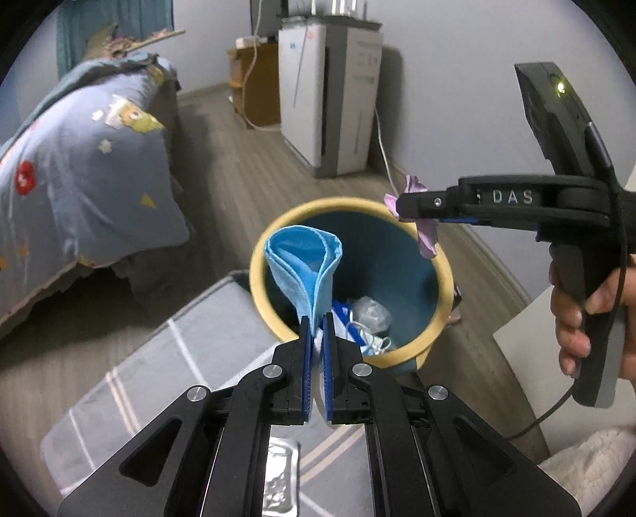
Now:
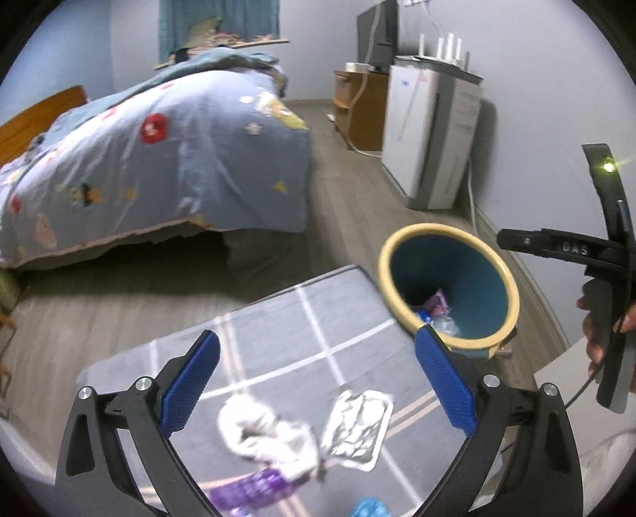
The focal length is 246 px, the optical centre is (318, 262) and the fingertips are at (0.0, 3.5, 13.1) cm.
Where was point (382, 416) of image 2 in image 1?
[288, 464]
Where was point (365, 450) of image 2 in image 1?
[279, 501]
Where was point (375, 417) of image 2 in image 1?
[279, 468]
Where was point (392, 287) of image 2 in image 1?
[265, 302]
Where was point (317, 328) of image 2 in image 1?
[195, 369]
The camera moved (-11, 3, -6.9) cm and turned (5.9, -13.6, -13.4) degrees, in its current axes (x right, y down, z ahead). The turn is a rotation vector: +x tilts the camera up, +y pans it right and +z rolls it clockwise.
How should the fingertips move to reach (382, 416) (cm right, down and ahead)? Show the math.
In image 1: (288, 464)
Lens distortion: too large to triangulate
Depth by eye ≈ 23.4 cm
Right of the camera ≈ 7.4 cm
Down from the camera ≈ 17.6 cm
From the fingertips = (right, down, depth) - fingertips = (7.4, 17.6, 23.4) - (0.0, 3.5, 13.1) = (7.4, 14.1, 10.3) cm
Would closing now pinch that exact spot? no
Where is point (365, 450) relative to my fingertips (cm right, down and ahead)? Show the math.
In image 1: (279, 501)
Lens distortion: too large to triangulate
Depth by eye ≈ 20.8 cm
Right of the camera ≈ 5.2 cm
Down from the camera ≈ 20.7 cm
From the fingertips = (right, down, depth) - fingertips = (5.2, 20.7, 20.8) - (0.0, 3.5, 13.1) = (5.2, 17.2, 7.7) cm
Would closing now pinch that exact spot? no
